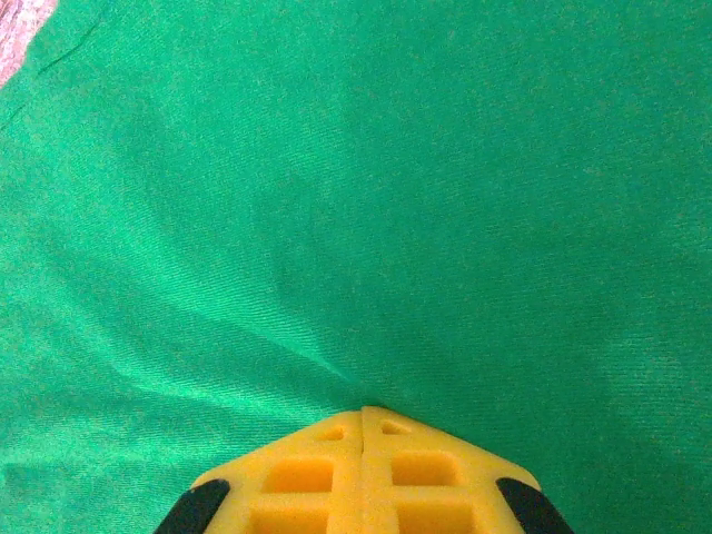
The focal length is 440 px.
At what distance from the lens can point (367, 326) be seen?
0.094m

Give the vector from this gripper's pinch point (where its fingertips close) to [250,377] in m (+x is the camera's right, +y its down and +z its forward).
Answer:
(-0.028, -0.008, 0.016)

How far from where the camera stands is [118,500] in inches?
5.36

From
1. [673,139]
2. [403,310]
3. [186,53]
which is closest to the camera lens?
[673,139]

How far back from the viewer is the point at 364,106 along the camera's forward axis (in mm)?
92

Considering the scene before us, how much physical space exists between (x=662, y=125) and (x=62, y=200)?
16.3 centimetres

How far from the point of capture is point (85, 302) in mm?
139

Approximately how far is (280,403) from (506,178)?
0.072 meters

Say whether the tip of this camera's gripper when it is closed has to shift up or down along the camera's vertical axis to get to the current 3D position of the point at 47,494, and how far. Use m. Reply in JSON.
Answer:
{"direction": "down", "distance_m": 0.046}

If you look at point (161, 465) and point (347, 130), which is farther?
point (161, 465)

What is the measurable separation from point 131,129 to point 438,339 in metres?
0.105

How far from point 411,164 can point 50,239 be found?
0.129m

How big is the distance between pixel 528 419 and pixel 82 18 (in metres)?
0.165

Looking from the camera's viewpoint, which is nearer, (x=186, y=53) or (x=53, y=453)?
(x=186, y=53)

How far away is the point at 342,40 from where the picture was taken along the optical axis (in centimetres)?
9.3

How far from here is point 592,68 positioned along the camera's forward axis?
0.237 ft

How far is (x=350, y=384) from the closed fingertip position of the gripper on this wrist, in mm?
10

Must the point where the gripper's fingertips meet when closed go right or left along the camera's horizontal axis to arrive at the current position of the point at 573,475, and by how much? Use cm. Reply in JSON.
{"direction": "right", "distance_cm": 3.8}

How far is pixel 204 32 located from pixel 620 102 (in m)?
0.098

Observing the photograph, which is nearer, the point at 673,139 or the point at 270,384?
the point at 673,139

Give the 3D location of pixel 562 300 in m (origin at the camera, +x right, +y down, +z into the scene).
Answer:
(0.036, 0.006, 0.076)

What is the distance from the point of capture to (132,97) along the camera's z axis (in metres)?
0.124

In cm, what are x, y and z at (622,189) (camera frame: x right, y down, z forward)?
(4.4, -1.3, 7.1)

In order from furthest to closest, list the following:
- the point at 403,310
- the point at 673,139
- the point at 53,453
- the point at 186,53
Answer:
1. the point at 53,453
2. the point at 186,53
3. the point at 403,310
4. the point at 673,139

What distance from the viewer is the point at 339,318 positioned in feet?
0.318

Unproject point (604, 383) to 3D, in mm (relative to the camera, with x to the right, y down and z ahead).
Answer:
(42, 20, 74)

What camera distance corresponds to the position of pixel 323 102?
0.096 m
